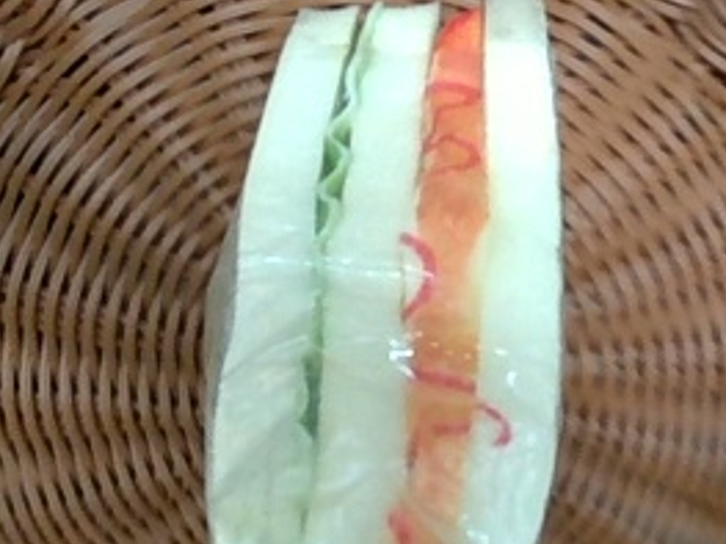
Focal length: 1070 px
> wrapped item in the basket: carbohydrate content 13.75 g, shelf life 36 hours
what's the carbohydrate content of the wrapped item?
its carbohydrate content is 13.75 g.
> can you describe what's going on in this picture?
a sandwich in clear plastic wrap is sitting in a brown woven basket. it has white bread with a frilly green filling on one side and an orange filling with thin red strips on the other. the wrap is shiny and catches the light in a few spots.
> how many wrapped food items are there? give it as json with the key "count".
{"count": 1}
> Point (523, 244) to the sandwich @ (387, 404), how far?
1.2 inches
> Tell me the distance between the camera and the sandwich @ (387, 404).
5.7 inches
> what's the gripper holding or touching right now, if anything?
no gripper is visible in the photo, so i can't see it holding or touching anything.
